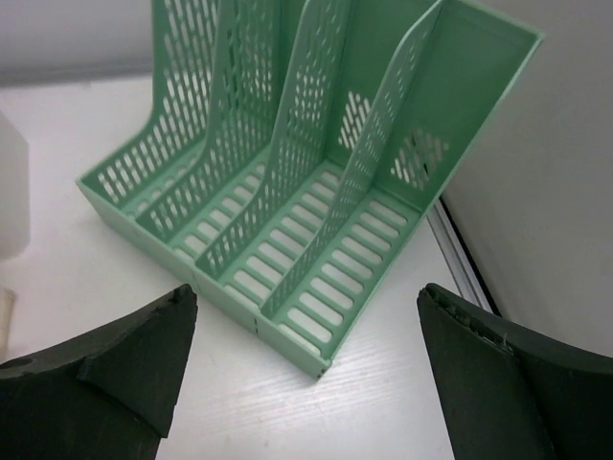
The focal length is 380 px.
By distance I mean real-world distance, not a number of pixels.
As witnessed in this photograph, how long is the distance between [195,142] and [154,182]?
8.2 centimetres

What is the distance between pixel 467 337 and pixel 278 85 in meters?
0.442

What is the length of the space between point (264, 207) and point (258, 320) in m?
0.146

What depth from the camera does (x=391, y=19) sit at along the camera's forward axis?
0.337 metres

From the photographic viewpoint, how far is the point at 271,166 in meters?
0.391

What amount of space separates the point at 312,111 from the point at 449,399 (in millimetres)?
347

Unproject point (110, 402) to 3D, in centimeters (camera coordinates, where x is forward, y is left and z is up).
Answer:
(8.5, 4.4, -3.8)

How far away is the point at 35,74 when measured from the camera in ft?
1.952

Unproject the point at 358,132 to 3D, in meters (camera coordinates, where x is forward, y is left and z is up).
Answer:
(0.462, -0.064, 0.123)

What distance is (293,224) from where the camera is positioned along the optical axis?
1.607 feet

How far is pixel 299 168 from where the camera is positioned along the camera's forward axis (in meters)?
0.477

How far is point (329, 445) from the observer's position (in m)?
0.378

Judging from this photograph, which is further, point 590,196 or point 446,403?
point 590,196

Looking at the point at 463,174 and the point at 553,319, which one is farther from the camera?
the point at 463,174

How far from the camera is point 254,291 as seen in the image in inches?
17.43

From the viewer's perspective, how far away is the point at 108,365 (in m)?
0.084

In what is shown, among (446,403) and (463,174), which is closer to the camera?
(446,403)
